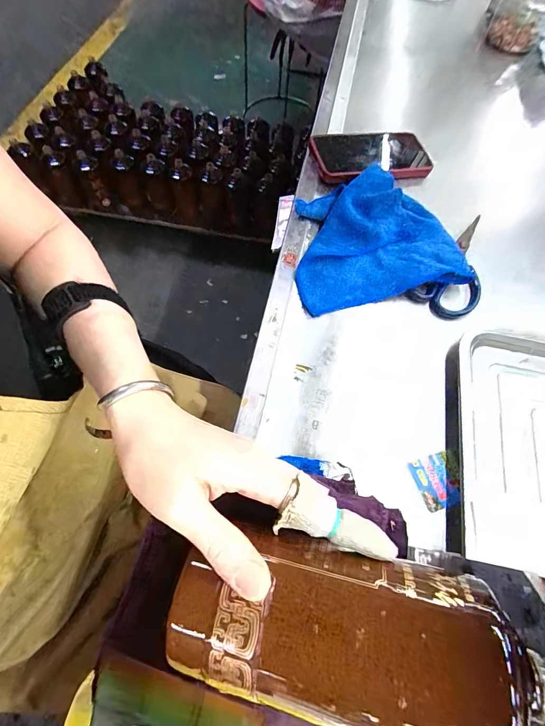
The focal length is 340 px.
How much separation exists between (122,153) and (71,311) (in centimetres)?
106.9

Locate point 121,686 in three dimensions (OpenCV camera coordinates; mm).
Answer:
(-76, 164, 171)

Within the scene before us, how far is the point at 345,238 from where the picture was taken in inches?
16.05

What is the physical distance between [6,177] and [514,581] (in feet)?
1.45

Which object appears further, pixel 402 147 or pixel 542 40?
pixel 542 40

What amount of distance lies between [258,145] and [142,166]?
38.8cm

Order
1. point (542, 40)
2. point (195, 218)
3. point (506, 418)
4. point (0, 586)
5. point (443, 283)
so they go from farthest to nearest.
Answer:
point (195, 218)
point (542, 40)
point (443, 283)
point (506, 418)
point (0, 586)

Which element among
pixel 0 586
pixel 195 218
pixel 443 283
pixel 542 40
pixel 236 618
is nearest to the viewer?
pixel 236 618

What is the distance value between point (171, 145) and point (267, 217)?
41.4 centimetres

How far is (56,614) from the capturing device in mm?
326

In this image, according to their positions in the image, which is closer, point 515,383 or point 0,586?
point 0,586

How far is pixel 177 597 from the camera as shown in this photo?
0.624 feet

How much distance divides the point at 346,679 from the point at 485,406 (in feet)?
0.92

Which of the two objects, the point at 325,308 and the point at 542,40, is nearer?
the point at 325,308

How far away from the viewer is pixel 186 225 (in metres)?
1.19

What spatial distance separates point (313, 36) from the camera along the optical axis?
3.472 ft

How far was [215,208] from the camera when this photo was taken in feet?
3.83

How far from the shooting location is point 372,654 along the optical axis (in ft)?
0.49

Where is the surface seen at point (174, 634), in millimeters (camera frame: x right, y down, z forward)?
(-52, 145, 180)

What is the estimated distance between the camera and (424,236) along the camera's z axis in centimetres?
41.3

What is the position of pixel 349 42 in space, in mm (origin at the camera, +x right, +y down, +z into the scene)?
(231, -957, 1009)

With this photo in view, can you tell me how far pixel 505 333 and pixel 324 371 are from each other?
20.2 centimetres

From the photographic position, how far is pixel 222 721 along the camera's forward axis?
16.0 cm
